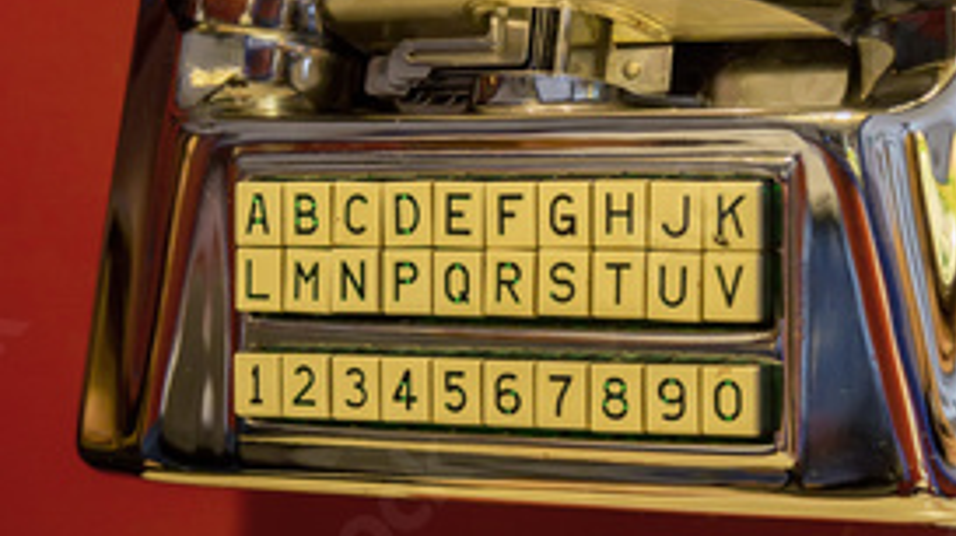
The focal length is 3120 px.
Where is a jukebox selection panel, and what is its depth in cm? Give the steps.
Pixel: (516, 296)
Opposite edges: (236, 296), (775, 310)
Span in pixels = sqrt((775 - 236)**2 + (310 - 296)**2) = 539 px
Physical span ~ 15.0 cm
Distance = focal length * physical span / span in pixels = 3120 * 15.0 / 539 = 86.8 cm
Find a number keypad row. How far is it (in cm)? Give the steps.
Pixel: (509, 394)
Opposite edges: (236, 387), (768, 408)
Span in pixels = sqrt((768 - 236)**2 + (408 - 387)**2) = 532 px
Physical span ~ 14.8 cm
Distance = focal length * physical span / span in pixels = 3120 * 14.8 / 532 = 86.8 cm
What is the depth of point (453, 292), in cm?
87.3
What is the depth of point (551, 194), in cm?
85.8
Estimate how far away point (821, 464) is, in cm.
83.3
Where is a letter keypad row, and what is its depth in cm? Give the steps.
Pixel: (509, 250)
Opposite edges: (236, 243), (768, 250)
Span in pixels = sqrt((768 - 236)**2 + (250 - 243)**2) = 532 px
Physical span ~ 14.7 cm
Distance = focal length * physical span / span in pixels = 3120 * 14.7 / 532 = 86.2 cm
